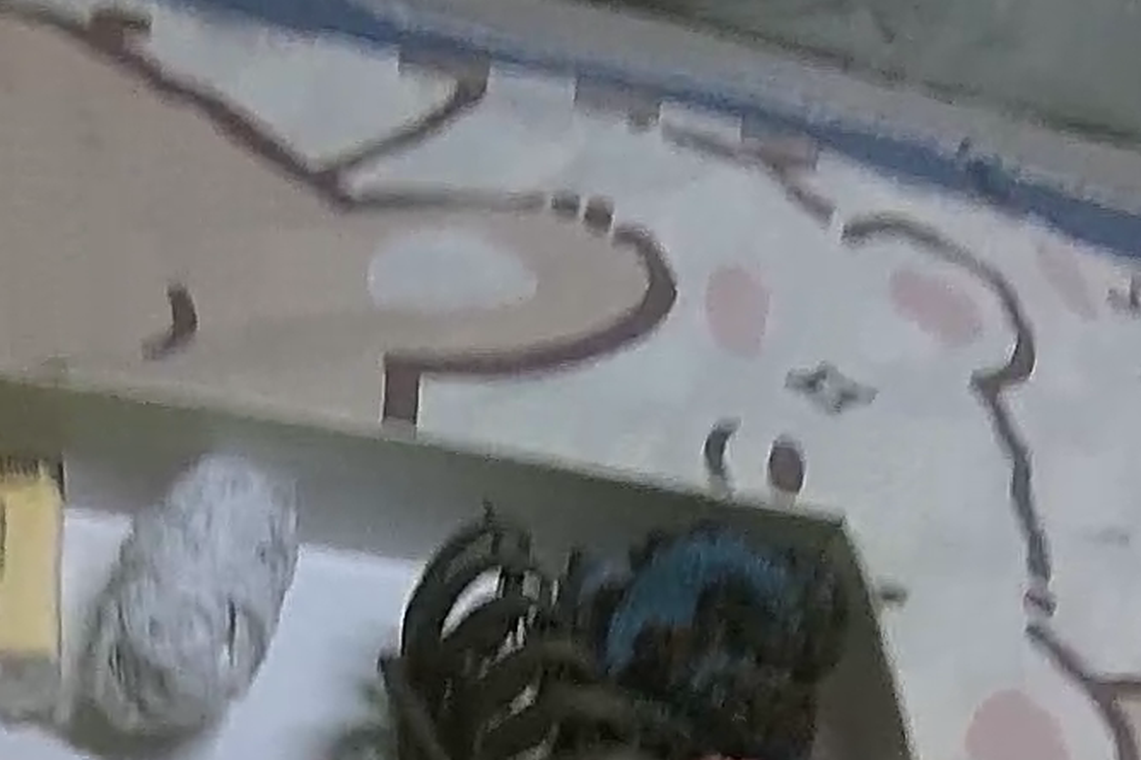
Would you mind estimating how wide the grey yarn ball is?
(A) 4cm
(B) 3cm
A
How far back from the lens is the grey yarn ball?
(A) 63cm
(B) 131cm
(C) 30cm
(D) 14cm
C
